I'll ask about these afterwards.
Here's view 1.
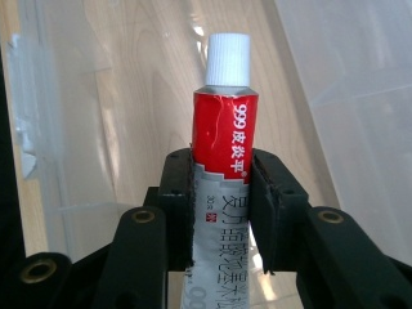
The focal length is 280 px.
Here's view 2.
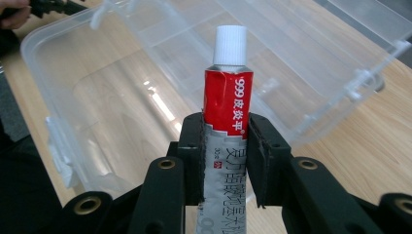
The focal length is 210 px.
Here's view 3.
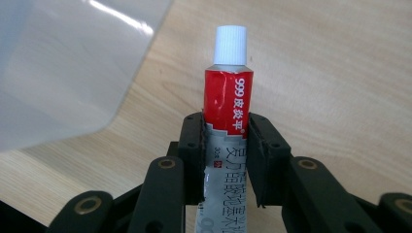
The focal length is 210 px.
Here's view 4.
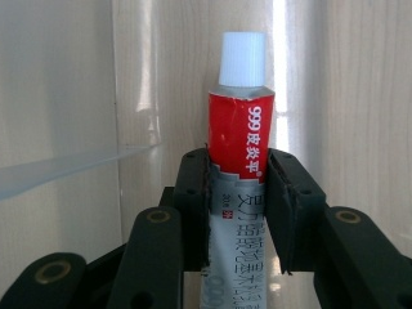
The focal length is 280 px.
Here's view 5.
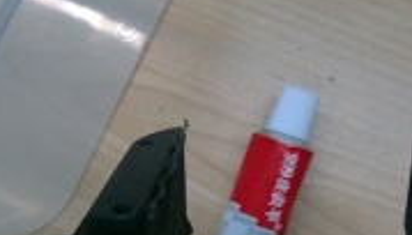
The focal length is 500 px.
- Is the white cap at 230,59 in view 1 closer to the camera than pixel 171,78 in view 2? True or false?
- True.
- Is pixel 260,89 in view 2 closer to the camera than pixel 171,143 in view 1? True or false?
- False.
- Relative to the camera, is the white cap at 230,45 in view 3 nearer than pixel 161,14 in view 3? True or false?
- True.
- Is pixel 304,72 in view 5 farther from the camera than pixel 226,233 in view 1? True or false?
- True.
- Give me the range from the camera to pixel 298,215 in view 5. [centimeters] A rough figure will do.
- 17 cm.
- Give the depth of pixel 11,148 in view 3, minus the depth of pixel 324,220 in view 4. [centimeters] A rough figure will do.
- 9 cm.
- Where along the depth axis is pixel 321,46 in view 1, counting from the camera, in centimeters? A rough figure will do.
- 26 cm.
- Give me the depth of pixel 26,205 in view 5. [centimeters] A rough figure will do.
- 18 cm.
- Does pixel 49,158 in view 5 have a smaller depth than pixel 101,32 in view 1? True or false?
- True.
